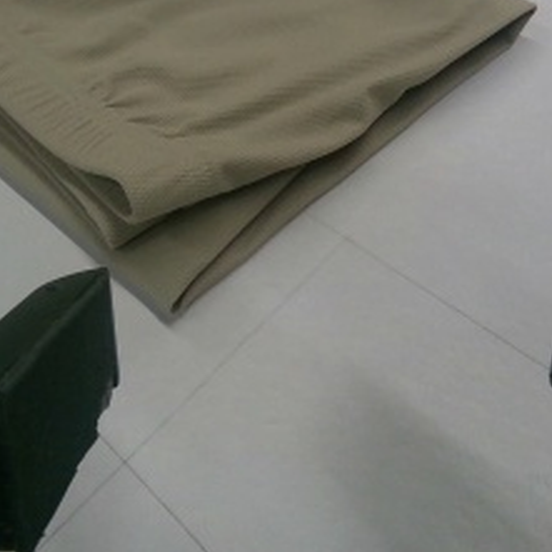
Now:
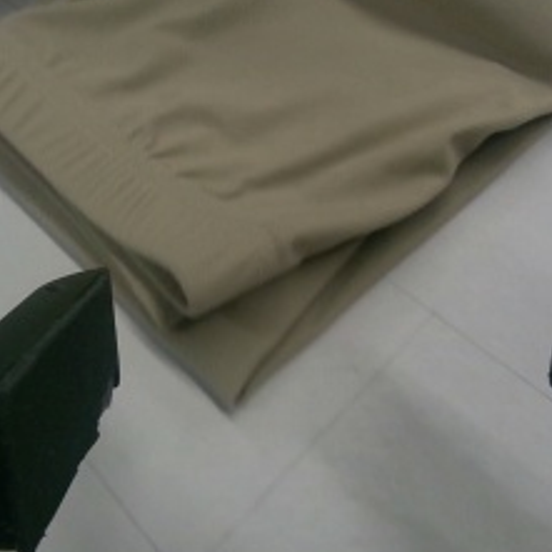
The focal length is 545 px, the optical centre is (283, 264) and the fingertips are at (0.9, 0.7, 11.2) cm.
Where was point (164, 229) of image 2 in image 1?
[115, 158]
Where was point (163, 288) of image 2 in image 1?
[113, 207]
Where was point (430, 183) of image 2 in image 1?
[350, 128]
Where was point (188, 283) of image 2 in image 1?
[130, 192]
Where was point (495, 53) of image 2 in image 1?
[407, 21]
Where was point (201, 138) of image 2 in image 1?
[152, 92]
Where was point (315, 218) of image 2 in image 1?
[246, 151]
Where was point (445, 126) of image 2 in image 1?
[362, 79]
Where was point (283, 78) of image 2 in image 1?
[226, 45]
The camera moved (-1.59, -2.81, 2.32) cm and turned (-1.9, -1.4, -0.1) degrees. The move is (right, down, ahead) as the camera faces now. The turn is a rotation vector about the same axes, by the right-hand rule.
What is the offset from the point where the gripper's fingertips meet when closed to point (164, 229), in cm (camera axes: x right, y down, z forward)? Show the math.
Same point in image 1: (115, 158)
Lens distortion: small
Corrected for the turn = (115, 158) rotated by (1.9, 1.4, 0.1) degrees = (129, 140)
Parallax in y = 140 − 229 = -89 px
Pixels from centre = 140 − 264 = -124 px
Depth = (focal length × move down − pixels from centre × move ahead) / parallax = (545 × (-2.81) − (-124) × 2.32) / (-89) = (-1531.45 − (-287.68)) / (-89) = -1243.77 / (-89) = 14.0 cm
Right of the camera = (x − centre x) × depth / focal length = (164 − 283) × 14.0 / 545 = -3.1 cm
Down from the camera = (y − centre y) × depth / focal length = (229 − 264) × 14.0 / 545 = -0.9 cm
Offset = (right, down, depth) − fingertips = (-3.1, -0.9, 14.0) − (0.9, 0.7, 11.2) = (-4.0, -1.6, 2.8) cm
Between the fingers? no
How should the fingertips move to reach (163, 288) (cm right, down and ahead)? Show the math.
Same point in image 1: (113, 207)
Lens distortion: small
Corrected for the turn = (113, 207) rotated by (1.9, 1.4, 0.1) degrees = (127, 189)
Parallax in y = 189 − 288 = -99 px
Pixels from centre = 189 − 264 = -75 px
Depth = (focal length × move down − pixels from centre × move ahead) / parallax = (545 × (-2.81) − (-75) × 2.32) / (-99) = (-1531.45 − (-174)) / (-99) = -1357.45 / (-99) = 13.7 cm
Right of the camera = (x − centre x) × depth / focal length = (163 − 283) × 13.7 / 545 = -3.0 cm
Down from the camera = (y − centre y) × depth / focal length = (288 − 264) × 13.7 / 545 = 0.6 cm
Offset = (right, down, depth) − fingertips = (-3.0, 0.6, 13.7) − (0.9, 0.7, 11.2) = (-3.9, -0.1, 2.5) cm
Between the fingers? no
